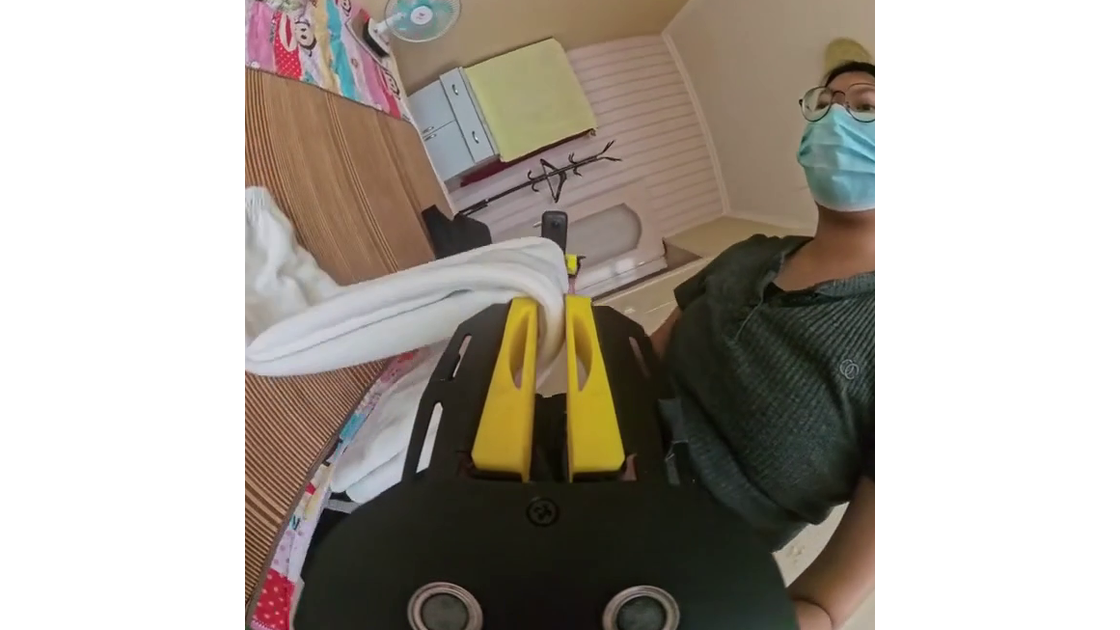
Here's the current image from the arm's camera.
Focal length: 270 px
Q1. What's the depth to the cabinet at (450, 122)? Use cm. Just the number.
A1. 189

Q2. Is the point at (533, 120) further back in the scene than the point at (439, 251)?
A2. Yes.

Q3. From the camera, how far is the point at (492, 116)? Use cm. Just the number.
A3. 199

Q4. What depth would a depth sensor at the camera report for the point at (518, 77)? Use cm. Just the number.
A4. 185

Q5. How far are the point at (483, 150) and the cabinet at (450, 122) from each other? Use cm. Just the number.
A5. 42

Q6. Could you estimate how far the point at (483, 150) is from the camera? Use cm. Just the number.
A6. 204

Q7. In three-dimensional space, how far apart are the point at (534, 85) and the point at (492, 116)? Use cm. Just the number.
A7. 49

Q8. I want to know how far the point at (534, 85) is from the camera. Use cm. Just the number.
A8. 190

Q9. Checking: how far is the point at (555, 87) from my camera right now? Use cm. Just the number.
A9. 193

